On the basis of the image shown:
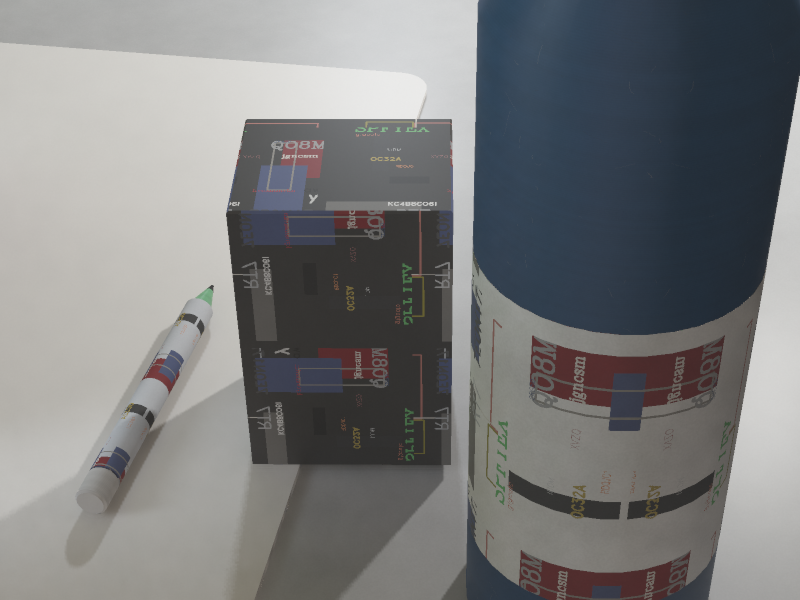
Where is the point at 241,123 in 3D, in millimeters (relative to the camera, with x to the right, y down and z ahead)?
(-87, -97, 792)

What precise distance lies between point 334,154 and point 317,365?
0.263 feet

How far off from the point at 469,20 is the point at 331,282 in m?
0.41

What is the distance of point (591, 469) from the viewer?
1.418ft

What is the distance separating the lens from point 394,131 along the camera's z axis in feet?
1.79

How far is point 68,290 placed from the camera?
0.67 m

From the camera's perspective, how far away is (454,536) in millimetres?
550

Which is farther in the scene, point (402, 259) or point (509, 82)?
point (402, 259)

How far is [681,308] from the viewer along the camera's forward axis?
1.298 ft

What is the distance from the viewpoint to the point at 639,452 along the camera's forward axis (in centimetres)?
42.7

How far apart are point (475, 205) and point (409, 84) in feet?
1.36

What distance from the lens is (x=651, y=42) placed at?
0.35 meters

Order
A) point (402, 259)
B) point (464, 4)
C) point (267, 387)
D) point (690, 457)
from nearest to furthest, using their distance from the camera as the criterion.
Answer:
point (690, 457)
point (402, 259)
point (267, 387)
point (464, 4)

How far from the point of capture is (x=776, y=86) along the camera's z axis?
36.6cm

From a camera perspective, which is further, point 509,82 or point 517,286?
point 517,286

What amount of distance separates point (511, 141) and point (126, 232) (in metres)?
0.37

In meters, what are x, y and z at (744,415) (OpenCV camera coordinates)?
(0.144, 0.048, 0.602)

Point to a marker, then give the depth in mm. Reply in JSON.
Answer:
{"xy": [144, 405], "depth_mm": 589}
